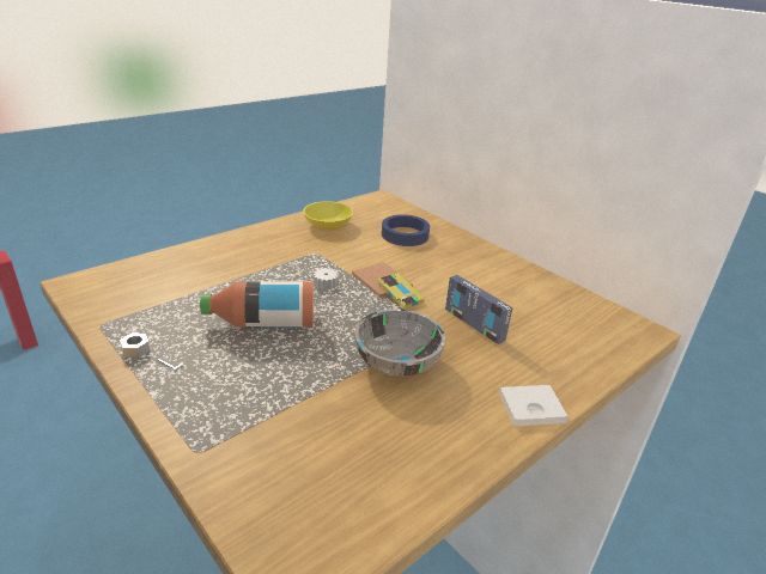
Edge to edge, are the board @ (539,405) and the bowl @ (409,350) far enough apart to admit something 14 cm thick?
No

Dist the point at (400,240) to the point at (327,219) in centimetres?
17

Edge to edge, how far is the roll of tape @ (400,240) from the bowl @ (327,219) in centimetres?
6

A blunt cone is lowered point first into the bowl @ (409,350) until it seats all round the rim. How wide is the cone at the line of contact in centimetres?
11

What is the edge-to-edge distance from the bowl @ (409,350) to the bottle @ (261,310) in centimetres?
7

